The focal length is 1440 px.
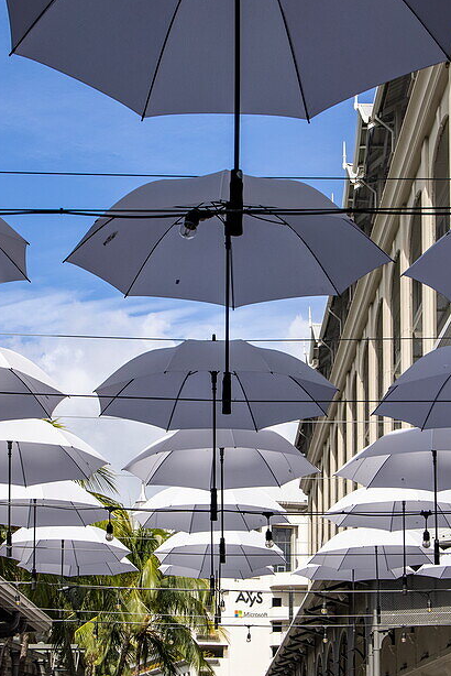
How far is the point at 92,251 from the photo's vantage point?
15.0 metres

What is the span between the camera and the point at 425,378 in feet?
56.5

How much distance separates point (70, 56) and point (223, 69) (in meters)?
1.08

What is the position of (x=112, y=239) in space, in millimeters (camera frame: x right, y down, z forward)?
(-1152, -1006, 14775)

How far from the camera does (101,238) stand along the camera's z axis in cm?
1480

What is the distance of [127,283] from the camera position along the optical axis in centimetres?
1526

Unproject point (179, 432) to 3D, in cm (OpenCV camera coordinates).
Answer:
(-71, 147, 2254)

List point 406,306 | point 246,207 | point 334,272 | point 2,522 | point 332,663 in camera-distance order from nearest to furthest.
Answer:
point 246,207, point 334,272, point 2,522, point 406,306, point 332,663

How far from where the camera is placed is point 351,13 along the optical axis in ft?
30.6

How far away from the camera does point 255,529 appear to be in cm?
3138

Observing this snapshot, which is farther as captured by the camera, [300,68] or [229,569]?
[229,569]

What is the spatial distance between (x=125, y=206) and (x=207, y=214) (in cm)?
231

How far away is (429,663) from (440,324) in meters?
9.74

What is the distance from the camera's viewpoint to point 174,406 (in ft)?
65.9

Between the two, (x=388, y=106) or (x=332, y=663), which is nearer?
(x=388, y=106)

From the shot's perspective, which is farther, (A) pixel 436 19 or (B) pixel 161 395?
(B) pixel 161 395

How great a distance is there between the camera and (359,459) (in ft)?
70.2

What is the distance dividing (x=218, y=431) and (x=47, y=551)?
7.76m

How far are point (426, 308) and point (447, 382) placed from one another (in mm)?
19792

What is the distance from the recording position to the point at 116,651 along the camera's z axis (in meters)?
52.2

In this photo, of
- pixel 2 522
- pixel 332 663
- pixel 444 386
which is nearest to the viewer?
pixel 444 386

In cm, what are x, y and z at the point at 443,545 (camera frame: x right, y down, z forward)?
(486, 462, 3209)

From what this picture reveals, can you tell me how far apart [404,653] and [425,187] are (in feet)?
50.5
